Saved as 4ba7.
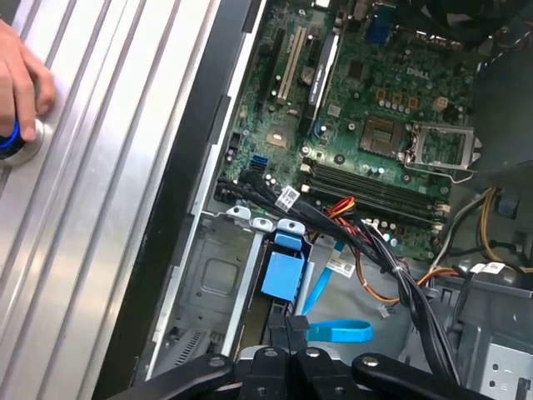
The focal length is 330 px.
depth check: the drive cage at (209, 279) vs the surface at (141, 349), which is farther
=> The drive cage at (209, 279)
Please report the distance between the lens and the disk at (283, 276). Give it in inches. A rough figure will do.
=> 8 inches
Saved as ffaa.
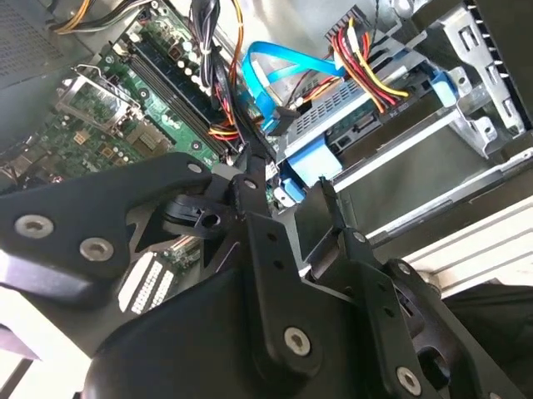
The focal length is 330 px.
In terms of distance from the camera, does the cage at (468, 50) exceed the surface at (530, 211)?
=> No
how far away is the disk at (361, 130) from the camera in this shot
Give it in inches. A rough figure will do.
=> 8 inches
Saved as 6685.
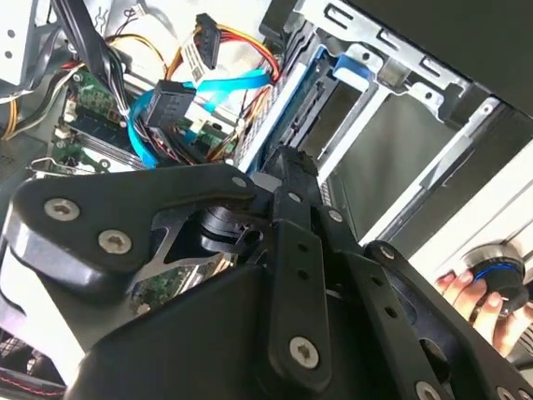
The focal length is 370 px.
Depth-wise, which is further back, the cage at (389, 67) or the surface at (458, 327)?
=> The cage at (389, 67)
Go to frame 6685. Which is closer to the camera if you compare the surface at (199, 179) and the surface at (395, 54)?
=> The surface at (199, 179)
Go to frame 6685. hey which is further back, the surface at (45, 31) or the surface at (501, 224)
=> The surface at (501, 224)
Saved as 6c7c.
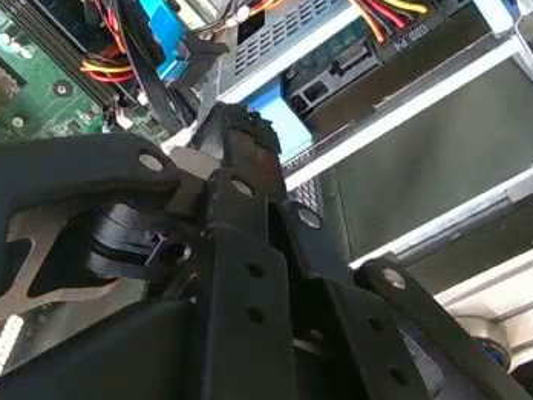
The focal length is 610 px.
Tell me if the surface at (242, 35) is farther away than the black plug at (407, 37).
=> Yes
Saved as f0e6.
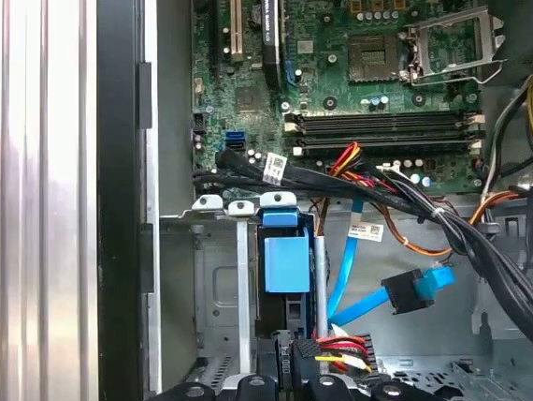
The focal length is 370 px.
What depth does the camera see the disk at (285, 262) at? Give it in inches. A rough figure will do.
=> 7 inches
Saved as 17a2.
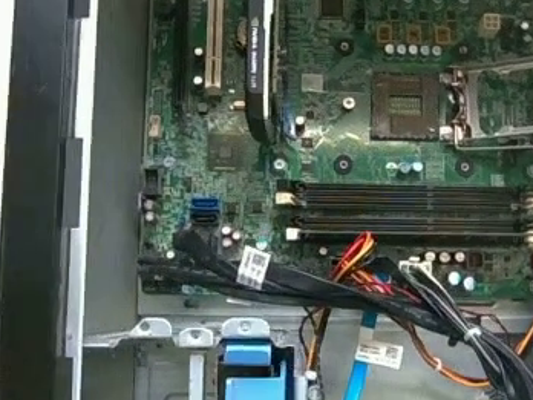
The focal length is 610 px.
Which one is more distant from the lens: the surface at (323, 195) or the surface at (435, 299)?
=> The surface at (323, 195)
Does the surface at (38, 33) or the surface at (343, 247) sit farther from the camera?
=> The surface at (343, 247)
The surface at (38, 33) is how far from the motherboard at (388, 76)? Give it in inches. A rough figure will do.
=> 9 inches
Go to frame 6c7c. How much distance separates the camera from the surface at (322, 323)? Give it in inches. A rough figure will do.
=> 4 inches
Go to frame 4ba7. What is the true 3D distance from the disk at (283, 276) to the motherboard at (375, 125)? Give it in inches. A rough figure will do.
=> 9 inches
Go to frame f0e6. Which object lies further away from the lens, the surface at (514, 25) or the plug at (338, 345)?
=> The surface at (514, 25)
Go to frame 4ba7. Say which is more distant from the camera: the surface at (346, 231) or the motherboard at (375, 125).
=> The motherboard at (375, 125)
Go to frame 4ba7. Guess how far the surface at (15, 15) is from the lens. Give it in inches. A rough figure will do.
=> 15 inches
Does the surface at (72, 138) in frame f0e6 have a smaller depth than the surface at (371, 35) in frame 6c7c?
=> No
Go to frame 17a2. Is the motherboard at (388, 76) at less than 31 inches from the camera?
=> Yes
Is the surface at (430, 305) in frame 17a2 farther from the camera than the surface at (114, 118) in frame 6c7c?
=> No
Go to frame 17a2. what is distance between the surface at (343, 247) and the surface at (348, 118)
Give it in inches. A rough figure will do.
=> 3 inches
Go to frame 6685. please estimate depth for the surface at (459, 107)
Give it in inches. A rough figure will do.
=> 6 inches
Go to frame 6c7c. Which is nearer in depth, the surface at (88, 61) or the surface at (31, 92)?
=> The surface at (88, 61)
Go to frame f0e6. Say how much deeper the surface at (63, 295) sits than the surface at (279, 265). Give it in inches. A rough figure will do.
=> 7 inches
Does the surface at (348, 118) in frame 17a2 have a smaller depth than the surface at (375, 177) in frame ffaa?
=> No
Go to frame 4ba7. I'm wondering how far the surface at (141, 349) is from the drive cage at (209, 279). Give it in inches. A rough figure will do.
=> 7 inches
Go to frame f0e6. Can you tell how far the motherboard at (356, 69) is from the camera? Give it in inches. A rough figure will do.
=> 13 inches
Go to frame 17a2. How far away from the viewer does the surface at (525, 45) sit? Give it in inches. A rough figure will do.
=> 15 inches
